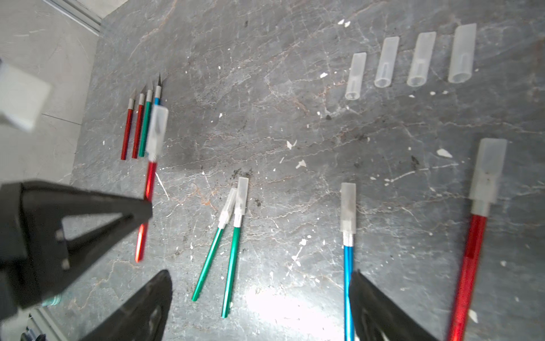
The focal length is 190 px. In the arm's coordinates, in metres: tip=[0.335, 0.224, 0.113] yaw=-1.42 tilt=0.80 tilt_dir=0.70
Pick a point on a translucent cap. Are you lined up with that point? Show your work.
Translucent cap: pixel (347, 187)
Where the gripper would land, going straight down: (313, 247)
Error right in the image ≈ 0.034 m
Error up in the image ≈ 0.051 m
Image right, in the arm's axes = (cos(yaw), sin(yaw)) = (cos(-1.42), sin(-1.42)) = (0.150, -0.989)
Image up, in the arm's axes = (-sin(yaw), cos(yaw)) = (0.989, 0.150)
Move = error right × image right + error up × image up = 0.034 × (0.150, -0.989) + 0.051 × (0.989, 0.150) = (0.056, -0.026) m
Target = tip + move = (0.335, 0.224) + (0.056, -0.026) = (0.391, 0.198) m
Distance to move = √(0.056² + (-0.026)²) = 0.062 m
Lined up (within 0.02 m)? 0.062 ≥ 0.02, so no
